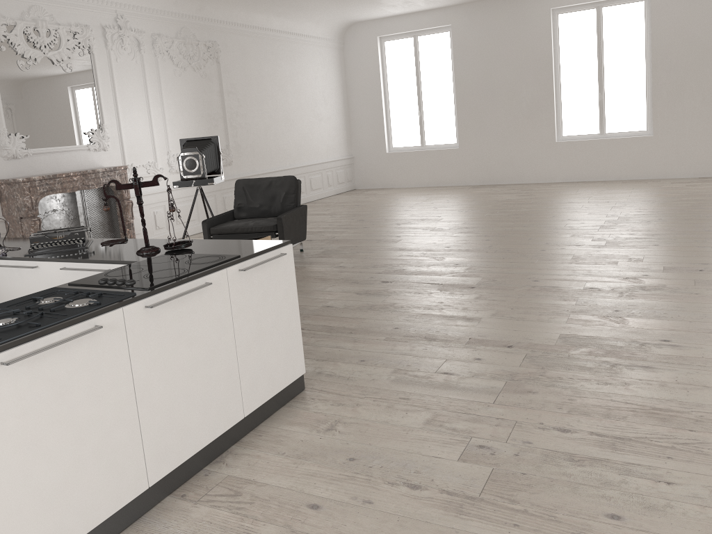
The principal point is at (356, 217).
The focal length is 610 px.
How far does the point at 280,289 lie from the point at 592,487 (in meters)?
1.76

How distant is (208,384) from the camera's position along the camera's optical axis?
2832mm

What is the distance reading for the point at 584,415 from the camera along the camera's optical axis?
2.99 metres

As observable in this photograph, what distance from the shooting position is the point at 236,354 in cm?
301

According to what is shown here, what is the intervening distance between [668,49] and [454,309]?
9.01m

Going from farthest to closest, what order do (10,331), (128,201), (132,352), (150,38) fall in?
(150,38) > (128,201) > (132,352) > (10,331)

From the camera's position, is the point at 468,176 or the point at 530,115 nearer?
the point at 530,115

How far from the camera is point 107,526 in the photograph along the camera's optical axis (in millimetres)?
2344

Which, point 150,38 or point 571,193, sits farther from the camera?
point 571,193

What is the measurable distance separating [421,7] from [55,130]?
7.95 meters

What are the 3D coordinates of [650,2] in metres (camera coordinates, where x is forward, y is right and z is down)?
(11.45, 5.49, -4.01)

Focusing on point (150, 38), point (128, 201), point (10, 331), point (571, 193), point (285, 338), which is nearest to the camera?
point (10, 331)

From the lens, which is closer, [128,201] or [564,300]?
[564,300]

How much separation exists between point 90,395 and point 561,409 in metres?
2.18

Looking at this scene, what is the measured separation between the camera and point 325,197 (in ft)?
44.3

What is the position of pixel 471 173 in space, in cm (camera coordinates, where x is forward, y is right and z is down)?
(1342, 251, -97)

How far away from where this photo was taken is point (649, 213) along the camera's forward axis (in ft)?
26.9

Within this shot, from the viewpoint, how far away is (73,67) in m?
7.92

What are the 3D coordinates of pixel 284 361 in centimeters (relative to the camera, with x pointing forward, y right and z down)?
(337, -39, 79)

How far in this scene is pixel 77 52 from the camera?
798cm

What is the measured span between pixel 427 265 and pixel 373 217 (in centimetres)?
371

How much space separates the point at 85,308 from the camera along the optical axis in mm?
2349

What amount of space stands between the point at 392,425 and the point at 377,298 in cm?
228
